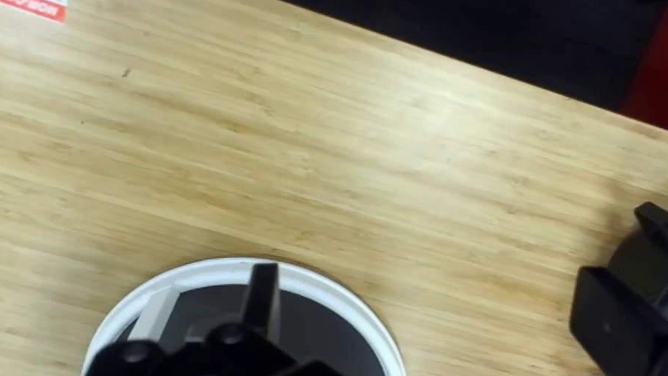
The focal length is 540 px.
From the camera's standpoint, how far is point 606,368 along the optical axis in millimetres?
140

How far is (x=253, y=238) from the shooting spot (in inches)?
18.61

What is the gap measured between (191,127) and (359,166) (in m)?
0.140

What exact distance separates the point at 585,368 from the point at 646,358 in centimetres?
45.7

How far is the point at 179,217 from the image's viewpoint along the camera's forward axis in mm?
464

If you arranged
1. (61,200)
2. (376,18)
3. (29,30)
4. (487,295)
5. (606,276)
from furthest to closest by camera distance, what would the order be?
(376,18), (487,295), (61,200), (29,30), (606,276)

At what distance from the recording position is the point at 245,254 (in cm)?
47.7

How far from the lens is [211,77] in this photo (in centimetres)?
42.8

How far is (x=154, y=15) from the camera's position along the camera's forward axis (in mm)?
412

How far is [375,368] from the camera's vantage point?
48.9 centimetres

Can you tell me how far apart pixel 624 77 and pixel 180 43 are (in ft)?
3.928

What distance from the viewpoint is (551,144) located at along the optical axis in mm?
457

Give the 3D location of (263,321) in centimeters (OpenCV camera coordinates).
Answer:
(-1.6, 3.1, 12.4)

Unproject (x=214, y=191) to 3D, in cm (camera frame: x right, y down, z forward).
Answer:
(-10.1, 0.3, 45.8)

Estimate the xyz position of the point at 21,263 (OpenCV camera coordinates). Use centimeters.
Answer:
(-27.4, 6.6, 47.0)

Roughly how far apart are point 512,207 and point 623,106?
103.3cm

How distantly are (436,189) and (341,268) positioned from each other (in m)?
0.110

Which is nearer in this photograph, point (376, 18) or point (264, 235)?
point (264, 235)

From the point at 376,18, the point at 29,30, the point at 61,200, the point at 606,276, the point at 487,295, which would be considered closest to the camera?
the point at 606,276

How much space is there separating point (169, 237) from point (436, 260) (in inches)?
9.31

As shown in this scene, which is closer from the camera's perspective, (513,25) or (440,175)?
(440,175)

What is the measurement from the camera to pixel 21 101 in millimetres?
426

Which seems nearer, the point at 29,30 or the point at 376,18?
the point at 29,30
